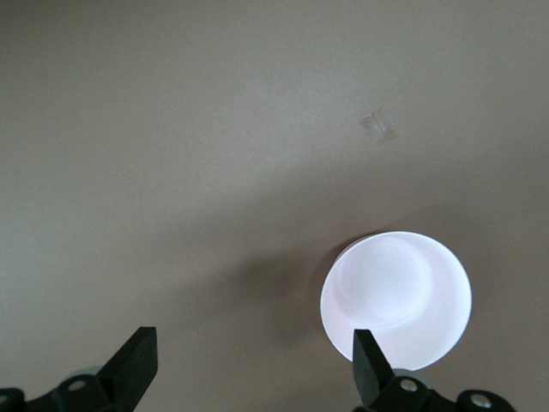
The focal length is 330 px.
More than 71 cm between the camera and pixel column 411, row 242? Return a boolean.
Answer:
False
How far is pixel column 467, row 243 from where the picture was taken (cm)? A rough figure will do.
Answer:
The distance between the camera and pixel column 467, row 243 comes out to 30 cm.
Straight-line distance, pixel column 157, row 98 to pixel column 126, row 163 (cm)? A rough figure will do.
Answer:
The vector from pixel column 157, row 98 to pixel column 126, row 163 has a length of 6 cm.
